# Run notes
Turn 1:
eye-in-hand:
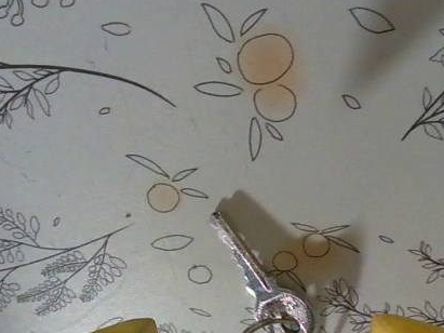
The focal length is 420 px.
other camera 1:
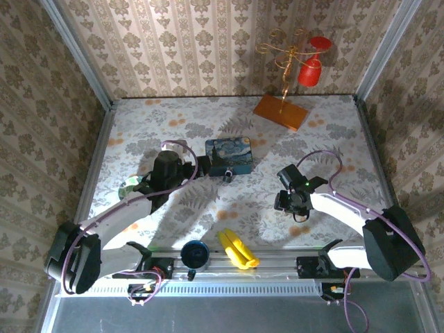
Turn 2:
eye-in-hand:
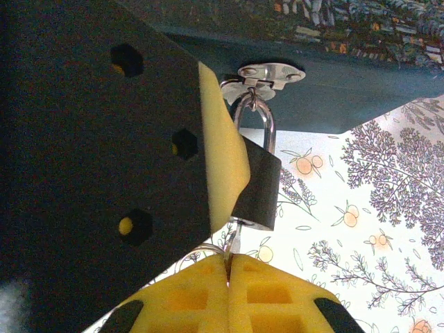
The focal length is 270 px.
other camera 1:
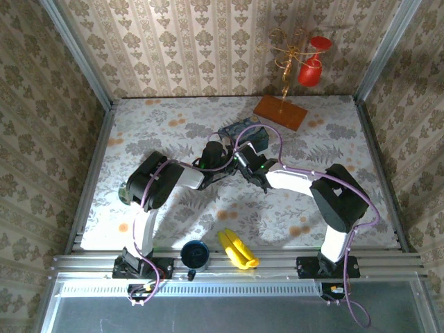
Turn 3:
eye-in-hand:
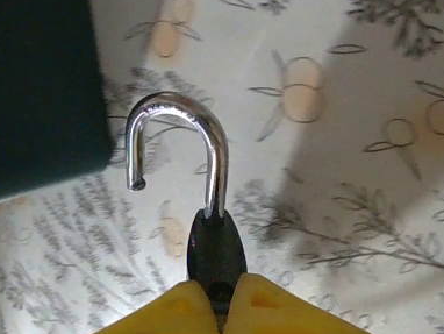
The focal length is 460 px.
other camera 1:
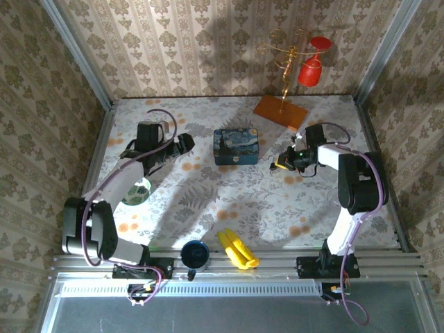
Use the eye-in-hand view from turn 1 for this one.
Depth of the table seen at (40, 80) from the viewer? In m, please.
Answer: About 0.108 m.
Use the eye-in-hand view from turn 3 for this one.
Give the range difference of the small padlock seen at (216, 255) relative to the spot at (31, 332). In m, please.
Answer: About -0.164 m.
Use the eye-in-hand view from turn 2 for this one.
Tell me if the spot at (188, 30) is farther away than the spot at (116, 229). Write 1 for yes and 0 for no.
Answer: 1
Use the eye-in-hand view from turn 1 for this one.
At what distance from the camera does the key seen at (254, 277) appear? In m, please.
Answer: About 0.108 m.
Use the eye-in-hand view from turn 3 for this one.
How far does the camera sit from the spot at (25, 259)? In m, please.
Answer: About 0.242 m.
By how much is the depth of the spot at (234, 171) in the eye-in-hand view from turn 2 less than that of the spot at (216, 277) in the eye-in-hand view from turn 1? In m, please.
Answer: 0.046 m.
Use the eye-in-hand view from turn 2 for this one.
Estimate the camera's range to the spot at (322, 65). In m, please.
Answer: About 0.082 m.
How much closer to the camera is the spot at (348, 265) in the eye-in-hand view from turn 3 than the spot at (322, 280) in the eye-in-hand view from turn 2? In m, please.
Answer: 0.056 m.
